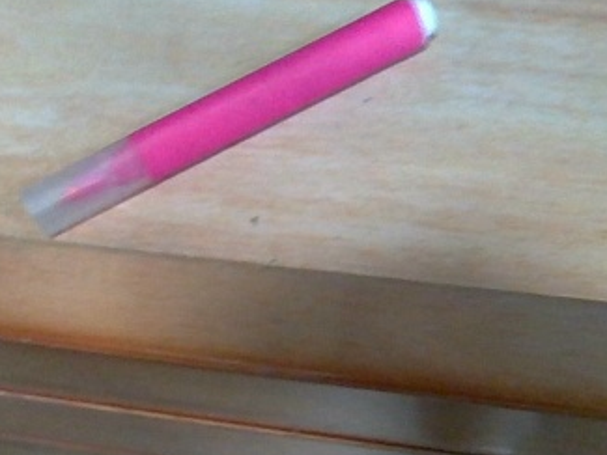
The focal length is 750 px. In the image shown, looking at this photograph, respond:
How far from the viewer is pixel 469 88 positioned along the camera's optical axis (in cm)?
22.7

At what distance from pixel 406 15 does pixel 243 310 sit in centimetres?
16.1

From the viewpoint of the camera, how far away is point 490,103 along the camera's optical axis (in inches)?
8.83

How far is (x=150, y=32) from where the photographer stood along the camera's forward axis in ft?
0.811

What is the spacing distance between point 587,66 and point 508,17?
1.12 inches

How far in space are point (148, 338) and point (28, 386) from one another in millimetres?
40

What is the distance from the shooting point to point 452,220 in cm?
20.8

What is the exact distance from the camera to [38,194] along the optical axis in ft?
0.712

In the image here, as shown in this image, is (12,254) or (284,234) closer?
(12,254)

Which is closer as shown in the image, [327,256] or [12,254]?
[12,254]

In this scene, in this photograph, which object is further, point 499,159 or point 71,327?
point 499,159

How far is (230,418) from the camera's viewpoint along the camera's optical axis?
4.33 inches

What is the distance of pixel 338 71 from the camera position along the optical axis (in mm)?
224

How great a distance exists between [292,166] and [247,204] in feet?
0.057

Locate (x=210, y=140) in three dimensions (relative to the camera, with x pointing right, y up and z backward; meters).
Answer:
(-0.027, 0.025, -0.219)

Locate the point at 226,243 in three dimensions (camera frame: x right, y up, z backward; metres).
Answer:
(-0.022, -0.005, -0.211)

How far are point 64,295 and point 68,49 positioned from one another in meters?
0.179

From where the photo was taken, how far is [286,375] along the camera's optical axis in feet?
0.268

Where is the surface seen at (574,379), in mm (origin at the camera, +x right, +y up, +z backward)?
(31, -17, -83)

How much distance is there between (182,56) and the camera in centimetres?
24.2

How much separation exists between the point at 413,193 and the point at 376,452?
10.6 centimetres
